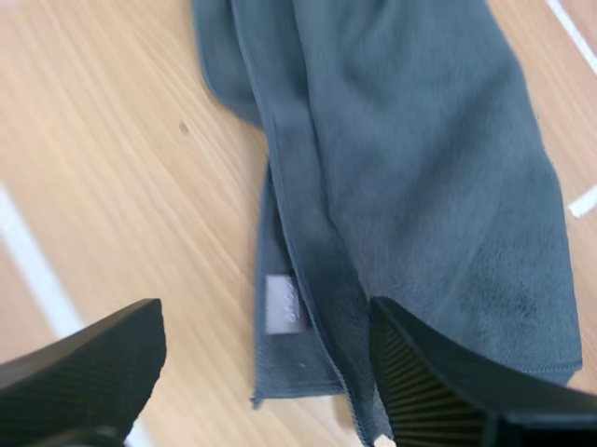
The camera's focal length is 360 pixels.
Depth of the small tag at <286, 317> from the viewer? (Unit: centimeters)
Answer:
The camera is 20.1 cm from the small tag at <286, 317>.
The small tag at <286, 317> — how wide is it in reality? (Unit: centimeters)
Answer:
About 2.0 cm, judging by the image.
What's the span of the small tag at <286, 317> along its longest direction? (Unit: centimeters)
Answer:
Around 3.1 cm, longest side.
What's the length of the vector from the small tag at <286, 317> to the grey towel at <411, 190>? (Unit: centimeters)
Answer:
~10.4 cm
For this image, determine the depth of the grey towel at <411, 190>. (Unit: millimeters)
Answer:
217 mm, roughly.
